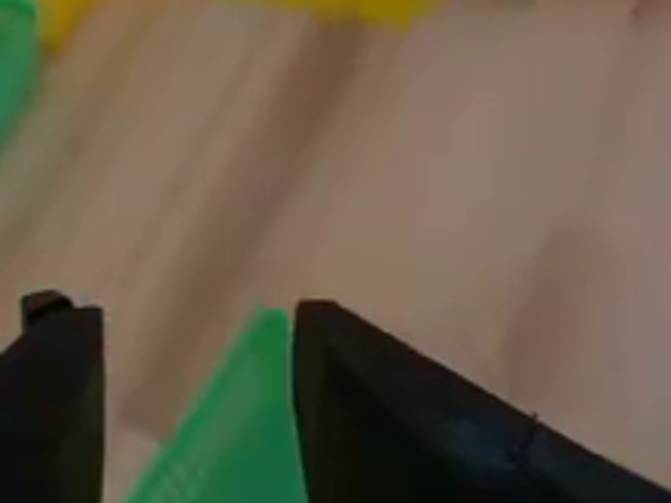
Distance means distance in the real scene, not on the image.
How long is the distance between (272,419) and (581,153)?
7.42 inches

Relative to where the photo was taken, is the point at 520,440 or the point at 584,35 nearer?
the point at 520,440

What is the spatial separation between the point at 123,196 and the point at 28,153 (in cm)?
5.4

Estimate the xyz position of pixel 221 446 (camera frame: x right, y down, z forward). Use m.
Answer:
(-0.047, 0.078, 0.404)

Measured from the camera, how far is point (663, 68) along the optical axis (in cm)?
50.4

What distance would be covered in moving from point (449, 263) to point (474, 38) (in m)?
0.123

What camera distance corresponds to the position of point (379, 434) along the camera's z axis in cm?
8.5

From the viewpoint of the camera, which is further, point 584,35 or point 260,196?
point 584,35

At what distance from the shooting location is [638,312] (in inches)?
17.75

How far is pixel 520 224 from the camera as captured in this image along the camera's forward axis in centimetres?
46.4

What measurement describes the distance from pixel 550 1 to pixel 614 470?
471 millimetres

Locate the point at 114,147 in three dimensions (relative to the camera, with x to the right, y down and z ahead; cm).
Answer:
(-10.7, -5.0, 46.7)

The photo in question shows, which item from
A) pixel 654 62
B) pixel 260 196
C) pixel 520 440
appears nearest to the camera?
pixel 520 440

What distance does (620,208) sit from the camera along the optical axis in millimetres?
470

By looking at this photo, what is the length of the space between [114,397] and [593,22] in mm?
296

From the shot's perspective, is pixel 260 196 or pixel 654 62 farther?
pixel 654 62

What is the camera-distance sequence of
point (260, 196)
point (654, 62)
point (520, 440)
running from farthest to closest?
point (654, 62) → point (260, 196) → point (520, 440)

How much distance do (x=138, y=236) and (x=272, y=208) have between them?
0.206 ft

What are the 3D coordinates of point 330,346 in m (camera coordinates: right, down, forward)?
(-0.001, 0.009, 0.096)

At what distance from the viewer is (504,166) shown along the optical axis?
47.7 cm

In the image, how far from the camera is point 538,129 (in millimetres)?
486

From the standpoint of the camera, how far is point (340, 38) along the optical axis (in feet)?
1.644

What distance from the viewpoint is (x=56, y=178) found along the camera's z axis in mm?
457
